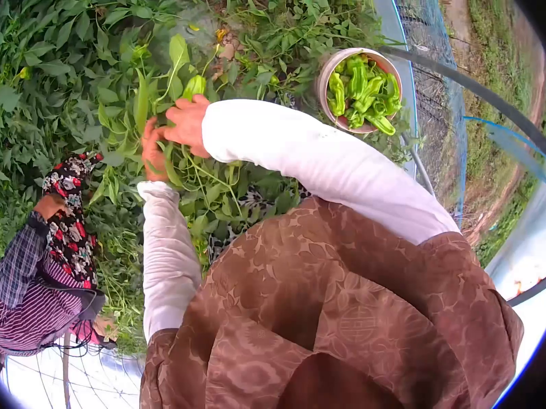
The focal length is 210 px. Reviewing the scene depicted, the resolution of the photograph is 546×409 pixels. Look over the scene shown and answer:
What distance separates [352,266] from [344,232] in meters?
0.04

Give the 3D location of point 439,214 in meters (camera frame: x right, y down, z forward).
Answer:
(0.158, 0.012, 0.152)

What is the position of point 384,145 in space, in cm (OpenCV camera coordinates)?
(58.4, -29.6, 94.7)

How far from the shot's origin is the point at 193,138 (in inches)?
10.96

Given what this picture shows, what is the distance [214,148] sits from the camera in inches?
10.67

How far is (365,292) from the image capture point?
0.12m

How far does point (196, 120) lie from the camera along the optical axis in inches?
10.79

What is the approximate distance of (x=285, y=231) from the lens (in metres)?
0.20

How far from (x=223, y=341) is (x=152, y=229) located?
0.28 m

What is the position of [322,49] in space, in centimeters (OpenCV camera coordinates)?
(18.4, -53.6, 57.2)

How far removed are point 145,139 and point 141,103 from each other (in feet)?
0.34

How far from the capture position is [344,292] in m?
0.12

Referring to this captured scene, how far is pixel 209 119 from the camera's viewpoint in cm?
24.8

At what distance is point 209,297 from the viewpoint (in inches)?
7.95

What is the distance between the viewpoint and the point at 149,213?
337mm

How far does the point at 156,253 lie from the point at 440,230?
388 mm

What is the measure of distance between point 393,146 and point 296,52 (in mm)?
695

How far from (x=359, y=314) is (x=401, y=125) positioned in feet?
3.16
